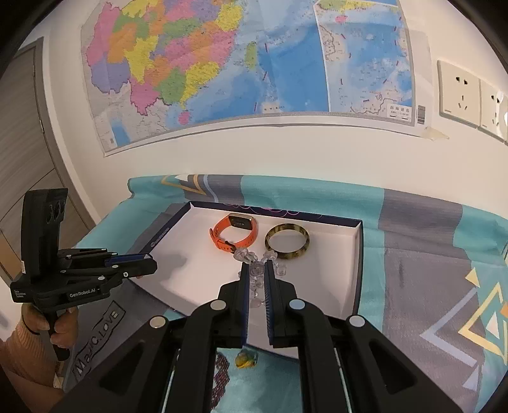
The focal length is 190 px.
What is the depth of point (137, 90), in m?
0.331
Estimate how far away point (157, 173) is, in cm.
49.0
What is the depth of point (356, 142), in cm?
24.8
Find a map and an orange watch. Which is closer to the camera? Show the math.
Map: at (166, 66), depth ~ 27.1 cm
Orange watch: at (233, 220), depth ~ 30.4 cm
Compare the depths: 27.1 < 30.4
Answer: map
